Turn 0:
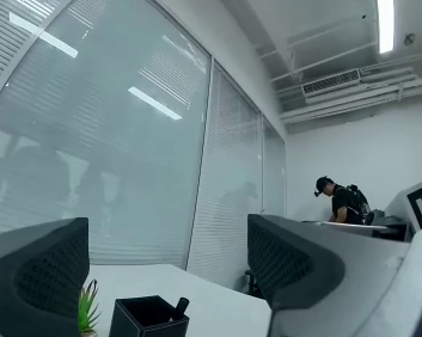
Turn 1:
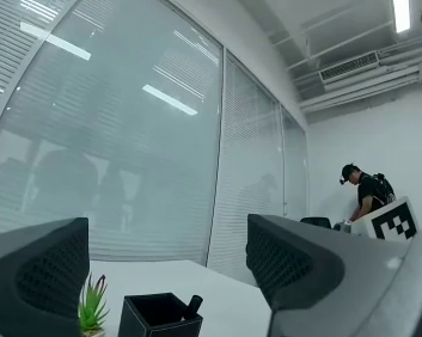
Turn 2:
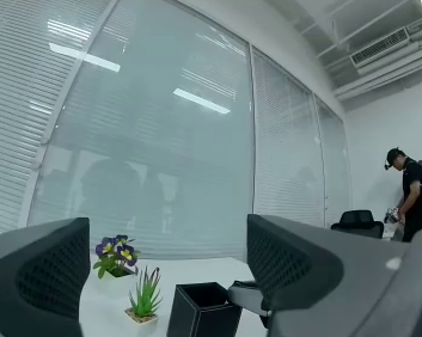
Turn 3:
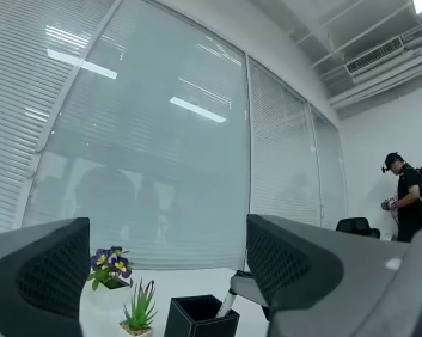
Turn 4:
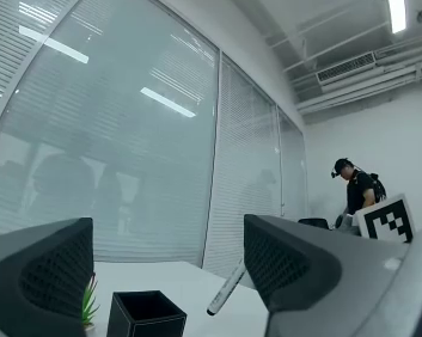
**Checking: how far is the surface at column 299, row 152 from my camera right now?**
roughly 2.65 meters

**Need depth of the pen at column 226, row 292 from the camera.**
roughly 0.23 meters

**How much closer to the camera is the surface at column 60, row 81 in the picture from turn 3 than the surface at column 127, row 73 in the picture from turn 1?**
0.17 meters

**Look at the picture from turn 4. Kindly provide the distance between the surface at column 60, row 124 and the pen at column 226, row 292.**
roughly 0.71 meters

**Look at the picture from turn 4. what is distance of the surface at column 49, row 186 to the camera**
roughly 0.48 meters

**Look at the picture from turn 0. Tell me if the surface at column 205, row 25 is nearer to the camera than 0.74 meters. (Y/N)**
N

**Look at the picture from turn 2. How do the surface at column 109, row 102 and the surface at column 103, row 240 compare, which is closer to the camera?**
the surface at column 103, row 240

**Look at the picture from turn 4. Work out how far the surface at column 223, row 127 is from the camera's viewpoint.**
roughly 1.26 meters

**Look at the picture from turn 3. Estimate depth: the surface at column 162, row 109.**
roughly 0.82 meters

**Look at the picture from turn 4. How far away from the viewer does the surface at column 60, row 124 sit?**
roughly 0.51 meters

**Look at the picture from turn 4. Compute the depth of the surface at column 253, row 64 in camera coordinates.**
roughly 1.82 meters

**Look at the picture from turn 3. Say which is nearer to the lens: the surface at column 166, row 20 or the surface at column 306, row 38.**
the surface at column 166, row 20

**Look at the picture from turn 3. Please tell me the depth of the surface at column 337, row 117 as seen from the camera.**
roughly 2.77 meters

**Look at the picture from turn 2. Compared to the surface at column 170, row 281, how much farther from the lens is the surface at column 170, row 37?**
roughly 0.30 meters

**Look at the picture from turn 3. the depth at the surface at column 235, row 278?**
roughly 0.27 meters

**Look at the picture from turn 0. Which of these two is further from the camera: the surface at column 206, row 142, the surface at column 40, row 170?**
the surface at column 206, row 142

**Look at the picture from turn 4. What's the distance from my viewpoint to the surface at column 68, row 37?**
roughly 0.49 meters

